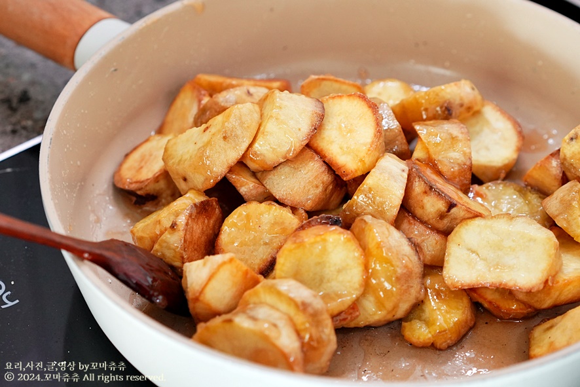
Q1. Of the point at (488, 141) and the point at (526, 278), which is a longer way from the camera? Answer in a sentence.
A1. The farther one is the point at (488, 141).

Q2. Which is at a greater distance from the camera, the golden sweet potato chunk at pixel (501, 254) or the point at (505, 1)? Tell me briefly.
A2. The point at (505, 1).

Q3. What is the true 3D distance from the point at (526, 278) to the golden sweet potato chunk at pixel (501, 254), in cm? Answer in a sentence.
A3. I'd say 1.6cm.

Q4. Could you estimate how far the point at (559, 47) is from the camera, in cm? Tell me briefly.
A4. About 46.3cm from the camera.

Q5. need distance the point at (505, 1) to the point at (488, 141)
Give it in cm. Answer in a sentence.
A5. The distance is about 8.6cm.

